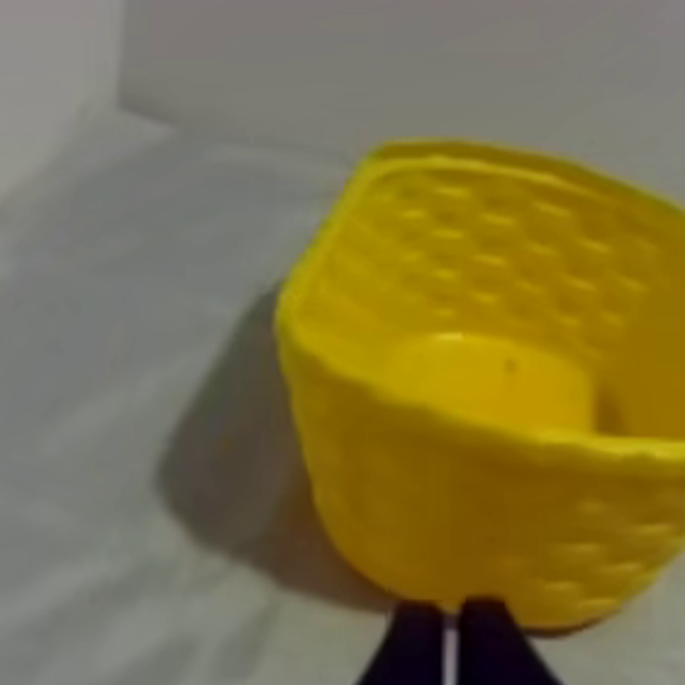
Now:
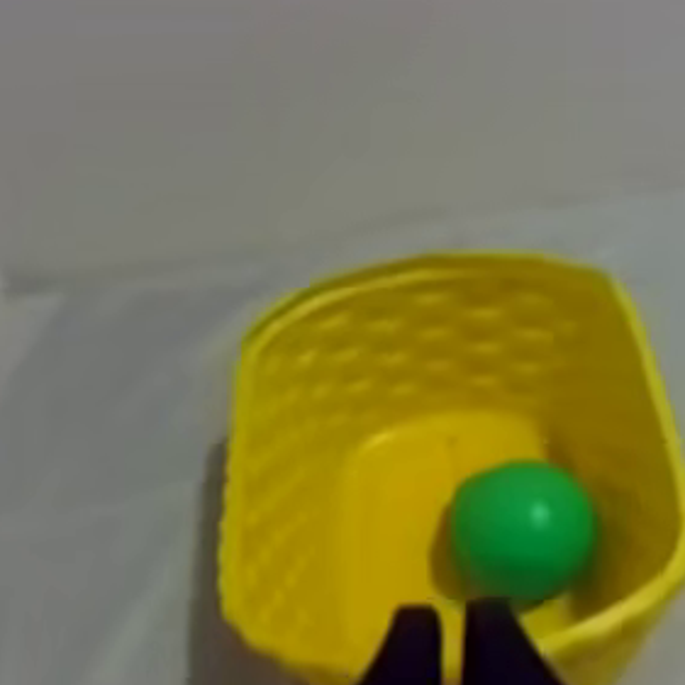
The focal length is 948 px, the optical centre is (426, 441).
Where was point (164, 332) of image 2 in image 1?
[257, 195]
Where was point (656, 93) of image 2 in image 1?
out of view
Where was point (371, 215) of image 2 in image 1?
hidden
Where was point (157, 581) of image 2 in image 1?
[168, 370]
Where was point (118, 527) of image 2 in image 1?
[147, 316]
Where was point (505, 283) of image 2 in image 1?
[627, 222]
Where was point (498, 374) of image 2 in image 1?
[581, 318]
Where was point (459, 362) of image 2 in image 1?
[549, 291]
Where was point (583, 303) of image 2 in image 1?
out of view
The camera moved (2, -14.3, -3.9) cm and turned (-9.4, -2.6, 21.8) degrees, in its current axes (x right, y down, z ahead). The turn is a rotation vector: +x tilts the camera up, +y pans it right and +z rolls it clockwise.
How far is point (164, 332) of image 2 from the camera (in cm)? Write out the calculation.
In image 1: (257, 195)
Lens distortion: too large to triangulate
Depth by eye ≈ 64.2 cm
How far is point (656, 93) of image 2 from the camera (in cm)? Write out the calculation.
In image 1: out of view, so can't triangulate
Depth by eye ≈ 62.0 cm
